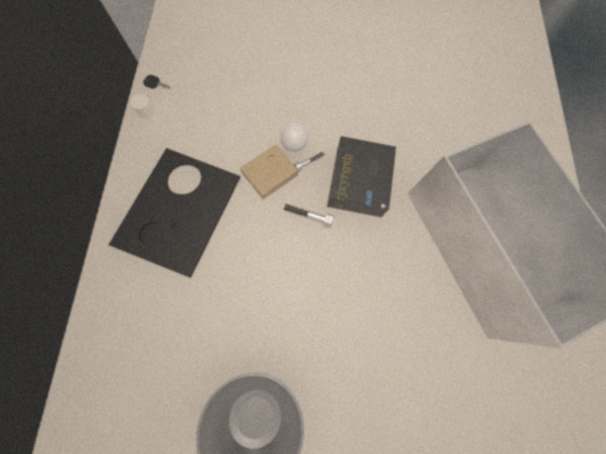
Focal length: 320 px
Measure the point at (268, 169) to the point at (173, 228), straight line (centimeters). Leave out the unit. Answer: 16
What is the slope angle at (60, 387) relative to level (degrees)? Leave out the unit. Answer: 0
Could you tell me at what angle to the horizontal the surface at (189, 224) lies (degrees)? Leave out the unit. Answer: 0
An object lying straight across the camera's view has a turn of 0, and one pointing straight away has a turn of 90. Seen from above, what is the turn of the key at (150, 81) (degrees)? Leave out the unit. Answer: 20
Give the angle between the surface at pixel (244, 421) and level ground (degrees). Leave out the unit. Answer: 0
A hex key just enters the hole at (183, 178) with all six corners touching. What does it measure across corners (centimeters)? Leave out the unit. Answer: 5
